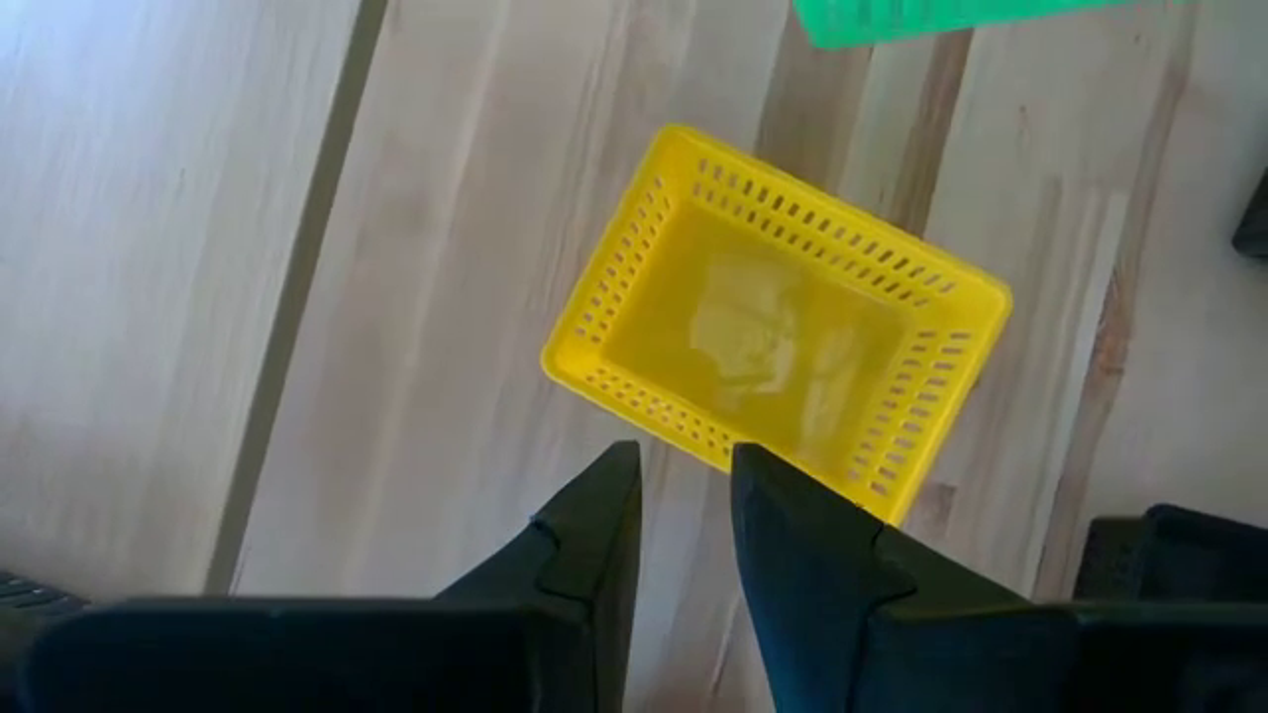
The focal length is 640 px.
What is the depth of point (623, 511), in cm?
7.8
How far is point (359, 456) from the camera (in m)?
0.31
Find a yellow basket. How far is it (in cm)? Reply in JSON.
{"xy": [773, 325], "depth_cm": 30.5}
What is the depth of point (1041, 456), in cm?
29.7
